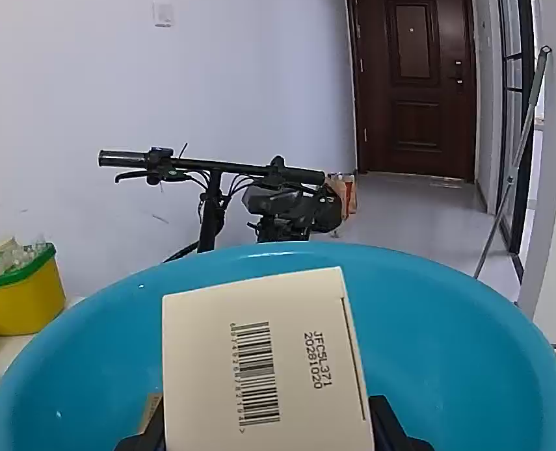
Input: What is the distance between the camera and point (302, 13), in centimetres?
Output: It's about 238.7 centimetres away.
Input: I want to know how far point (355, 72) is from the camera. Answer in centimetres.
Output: Around 377.3 centimetres.
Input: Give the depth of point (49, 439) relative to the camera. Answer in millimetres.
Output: Approximately 192 millimetres.
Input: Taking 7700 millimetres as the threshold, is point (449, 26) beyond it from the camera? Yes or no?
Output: no
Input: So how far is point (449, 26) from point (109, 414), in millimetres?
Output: Looks like 4062 millimetres.
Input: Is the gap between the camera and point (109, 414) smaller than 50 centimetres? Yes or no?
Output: yes
